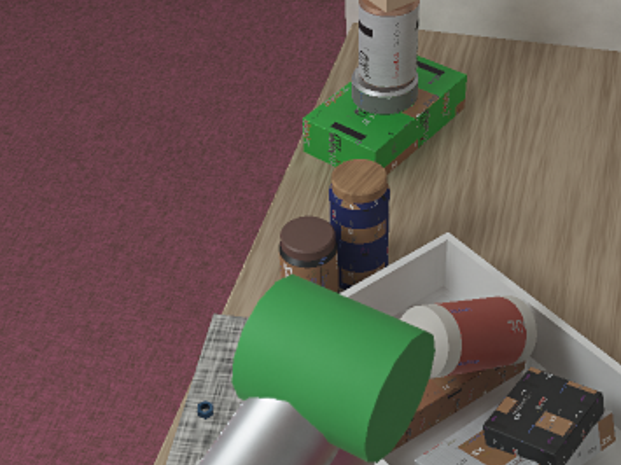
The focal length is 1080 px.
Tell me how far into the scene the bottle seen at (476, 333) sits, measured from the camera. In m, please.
1.01m
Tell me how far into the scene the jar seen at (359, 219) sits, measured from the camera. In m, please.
1.16m
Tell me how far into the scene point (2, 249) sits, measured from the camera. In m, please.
2.45m
